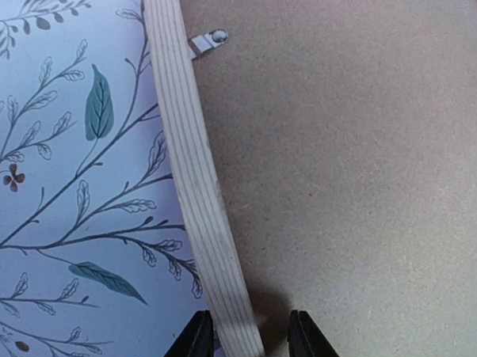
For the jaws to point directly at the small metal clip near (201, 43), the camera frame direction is up.
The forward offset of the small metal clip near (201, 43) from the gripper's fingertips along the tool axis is 0.05m.
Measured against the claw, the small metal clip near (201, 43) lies left.
